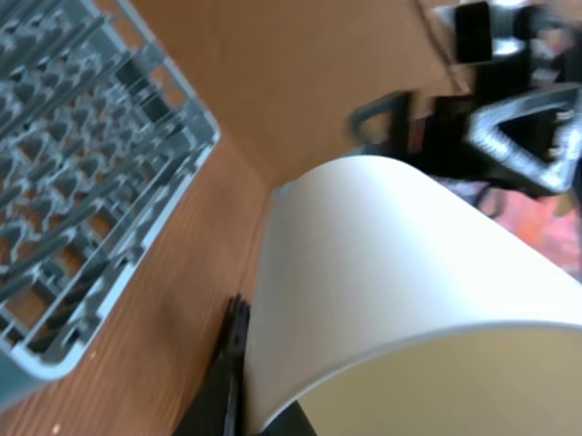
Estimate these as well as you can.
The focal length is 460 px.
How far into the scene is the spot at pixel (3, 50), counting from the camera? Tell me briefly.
Looks like 416 millimeters.

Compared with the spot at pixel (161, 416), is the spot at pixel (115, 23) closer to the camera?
No.

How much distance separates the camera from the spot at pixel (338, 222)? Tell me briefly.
It's about 108 millimeters away.

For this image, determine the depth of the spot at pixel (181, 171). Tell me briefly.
580 millimeters.

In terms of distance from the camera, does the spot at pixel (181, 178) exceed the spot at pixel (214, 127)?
No.

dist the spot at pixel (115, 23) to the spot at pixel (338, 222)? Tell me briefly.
About 620 millimeters apart.

